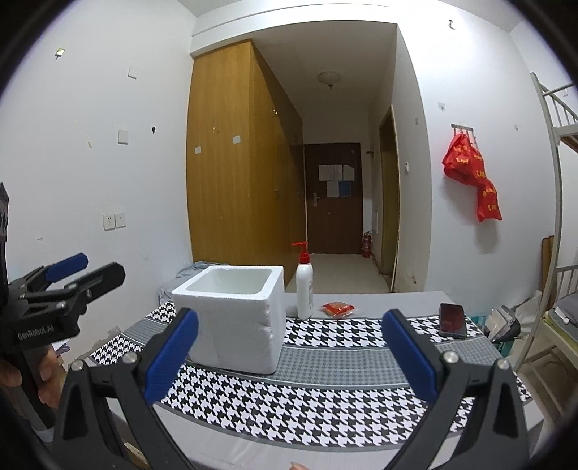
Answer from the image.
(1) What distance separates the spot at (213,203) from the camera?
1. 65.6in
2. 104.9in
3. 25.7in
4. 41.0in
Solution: 1.
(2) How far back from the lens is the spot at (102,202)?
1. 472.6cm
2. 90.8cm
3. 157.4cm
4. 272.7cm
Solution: 2.
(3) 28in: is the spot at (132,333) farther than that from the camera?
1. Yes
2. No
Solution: 2.
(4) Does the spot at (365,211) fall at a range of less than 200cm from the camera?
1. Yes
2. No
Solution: 2.
